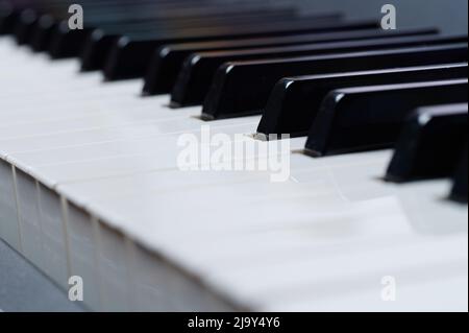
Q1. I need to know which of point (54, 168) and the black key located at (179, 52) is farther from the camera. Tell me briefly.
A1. The black key located at (179, 52) lies farther out.

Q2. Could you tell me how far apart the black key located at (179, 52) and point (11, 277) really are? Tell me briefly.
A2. Around 120 millimetres.

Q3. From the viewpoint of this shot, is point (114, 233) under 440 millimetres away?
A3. Yes.

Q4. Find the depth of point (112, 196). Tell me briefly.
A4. 314 millimetres, roughly.

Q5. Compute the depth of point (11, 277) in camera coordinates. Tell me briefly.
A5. Roughly 346 millimetres from the viewpoint.

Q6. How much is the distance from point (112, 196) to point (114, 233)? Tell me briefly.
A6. Approximately 17 millimetres.

